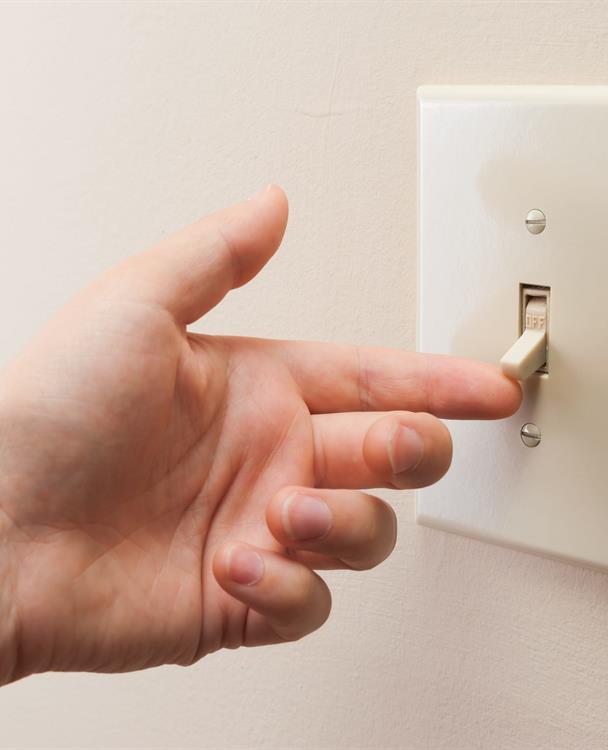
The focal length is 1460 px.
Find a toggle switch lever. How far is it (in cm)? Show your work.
Pixel: (529, 343)
Endpoints: (516, 379), (544, 297)
Size in the image = sqrt((544 - 516)^2 + (379 - 297)^2) = 87 px
Real size ≈ 2.2 cm
Distance = focal length * real size / size in the image = 1460 * 2.2 / 87 = 36.9 cm
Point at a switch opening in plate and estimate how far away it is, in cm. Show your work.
Pixel: (523, 304)
Endpoints: (530, 284), (543, 373)
Size in the image = sqrt((543 - 530)^2 + (373 - 284)^2) = 90 px
Real size ≈ 2.4 cm
Distance = focal length * real size / size in the image = 1460 * 2.4 / 90 = 38.9 cm
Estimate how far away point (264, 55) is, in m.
0.440
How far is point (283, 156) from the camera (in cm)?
44.3
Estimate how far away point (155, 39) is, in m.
0.467
